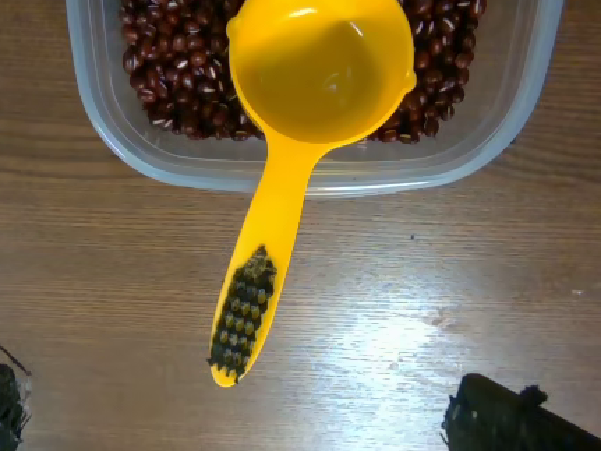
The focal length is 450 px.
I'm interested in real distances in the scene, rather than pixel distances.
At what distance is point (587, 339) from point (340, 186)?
0.731 feet

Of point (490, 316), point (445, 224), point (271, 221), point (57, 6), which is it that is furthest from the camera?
point (490, 316)

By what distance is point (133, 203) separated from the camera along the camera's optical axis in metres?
0.235

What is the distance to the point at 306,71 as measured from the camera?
0.161 metres

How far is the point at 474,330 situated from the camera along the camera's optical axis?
28.7 cm

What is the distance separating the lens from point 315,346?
280 mm

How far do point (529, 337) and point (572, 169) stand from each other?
0.103 metres

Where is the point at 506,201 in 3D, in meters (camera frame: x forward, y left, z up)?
(0.260, -0.110, 0.013)

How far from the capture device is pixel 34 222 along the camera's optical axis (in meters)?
0.232

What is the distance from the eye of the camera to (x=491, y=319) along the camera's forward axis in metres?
0.285

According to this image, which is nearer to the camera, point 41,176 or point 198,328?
point 41,176

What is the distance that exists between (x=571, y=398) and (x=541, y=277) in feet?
0.313

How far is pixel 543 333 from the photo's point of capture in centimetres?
29.3

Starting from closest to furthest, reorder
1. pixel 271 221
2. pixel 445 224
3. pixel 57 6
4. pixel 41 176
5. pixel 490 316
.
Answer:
pixel 271 221 < pixel 57 6 < pixel 41 176 < pixel 445 224 < pixel 490 316

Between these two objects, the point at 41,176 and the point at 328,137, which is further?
the point at 41,176

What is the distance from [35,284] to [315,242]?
16.4 centimetres

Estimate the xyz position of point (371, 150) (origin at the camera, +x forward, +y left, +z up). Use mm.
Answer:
(192, -29, 31)

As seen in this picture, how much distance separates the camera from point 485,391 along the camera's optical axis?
0.089 metres

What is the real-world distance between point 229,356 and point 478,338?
184 millimetres

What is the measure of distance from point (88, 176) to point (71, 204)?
0.019m

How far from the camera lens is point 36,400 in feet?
0.894

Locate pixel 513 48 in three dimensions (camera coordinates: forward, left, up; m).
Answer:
(0.168, -0.074, 0.062)

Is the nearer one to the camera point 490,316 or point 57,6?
point 57,6
